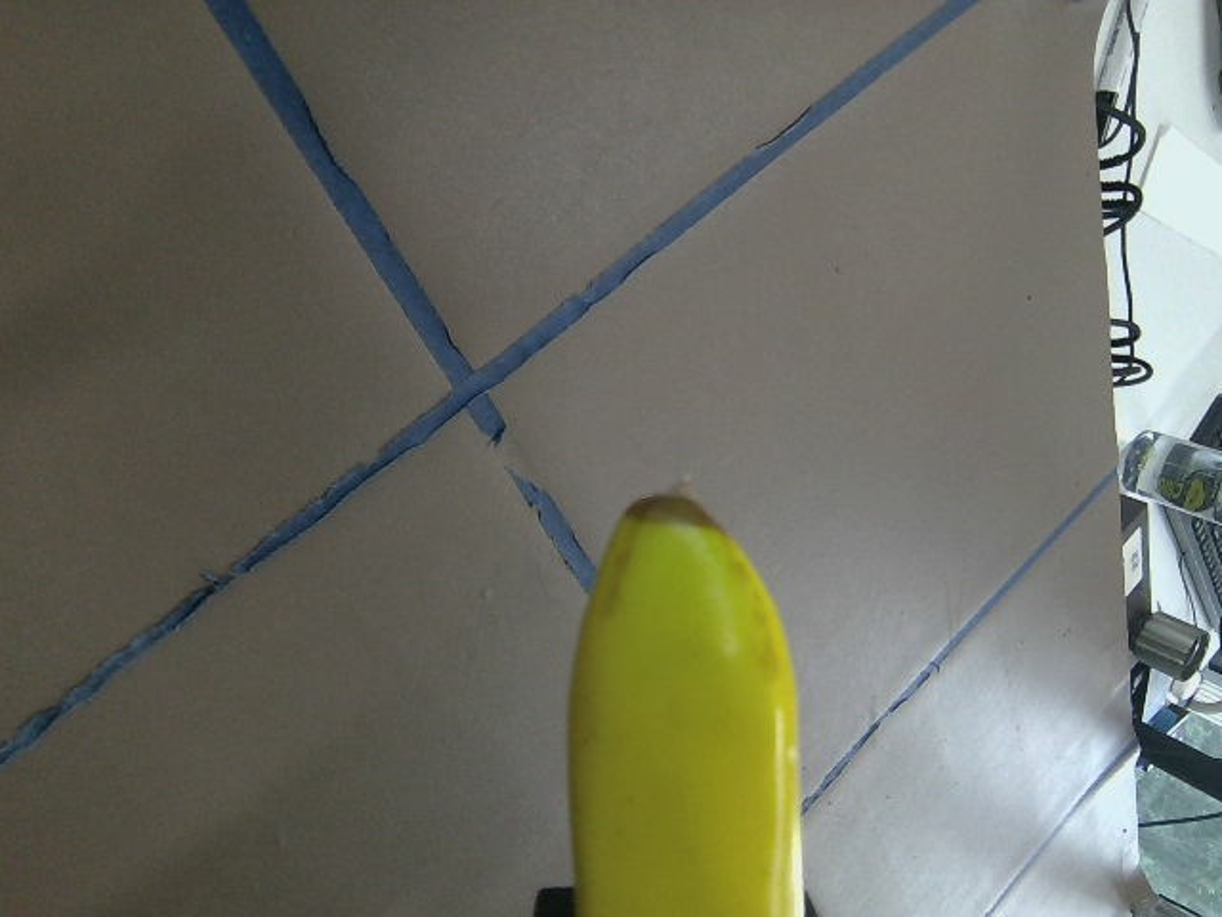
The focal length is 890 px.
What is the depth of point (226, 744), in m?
0.325
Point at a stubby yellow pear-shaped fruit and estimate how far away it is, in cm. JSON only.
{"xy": [684, 791], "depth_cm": 14.0}
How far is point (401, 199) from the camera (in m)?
0.296
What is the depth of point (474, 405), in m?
0.337
